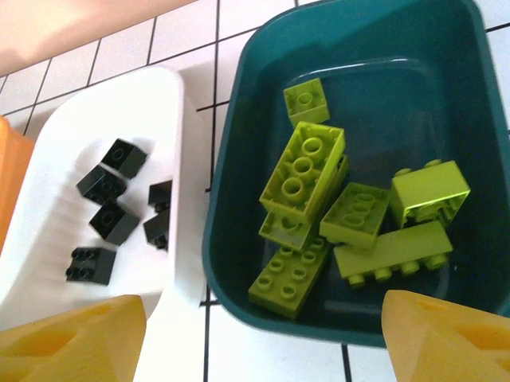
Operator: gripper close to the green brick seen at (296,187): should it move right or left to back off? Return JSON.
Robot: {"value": "left"}
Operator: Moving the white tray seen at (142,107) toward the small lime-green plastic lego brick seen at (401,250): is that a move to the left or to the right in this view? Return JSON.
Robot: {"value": "right"}
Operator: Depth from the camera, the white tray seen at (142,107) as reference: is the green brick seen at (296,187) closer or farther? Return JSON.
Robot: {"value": "closer"}
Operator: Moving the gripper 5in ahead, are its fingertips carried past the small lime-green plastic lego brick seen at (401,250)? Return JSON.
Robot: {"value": true}
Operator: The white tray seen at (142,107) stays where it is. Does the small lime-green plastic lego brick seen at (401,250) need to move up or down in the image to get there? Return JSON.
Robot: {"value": "up"}
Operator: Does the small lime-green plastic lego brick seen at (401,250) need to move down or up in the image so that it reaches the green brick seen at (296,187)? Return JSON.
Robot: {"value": "up"}
